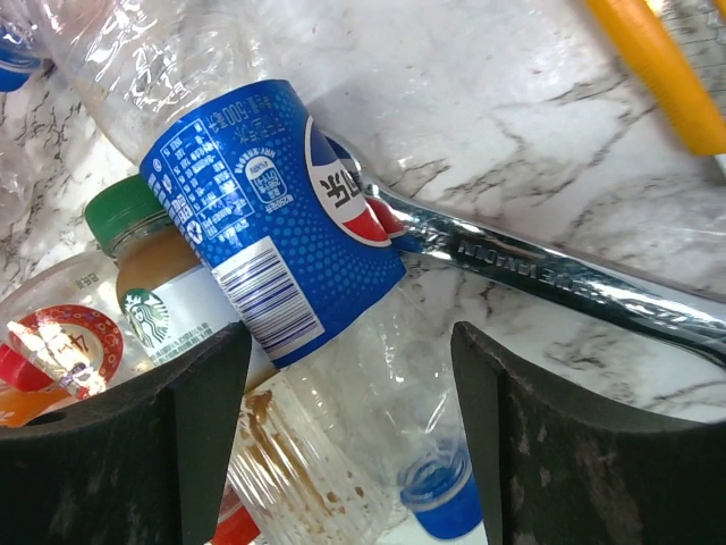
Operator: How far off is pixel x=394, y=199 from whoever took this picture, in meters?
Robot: 0.167 meters
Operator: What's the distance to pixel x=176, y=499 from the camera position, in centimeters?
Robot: 9.3 centimeters
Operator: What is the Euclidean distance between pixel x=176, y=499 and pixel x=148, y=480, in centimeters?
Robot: 1.4 centimeters
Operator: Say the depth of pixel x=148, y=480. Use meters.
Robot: 0.082 meters
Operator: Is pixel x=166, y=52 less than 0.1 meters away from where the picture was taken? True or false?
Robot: False
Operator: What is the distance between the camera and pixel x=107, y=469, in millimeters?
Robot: 69 millimeters
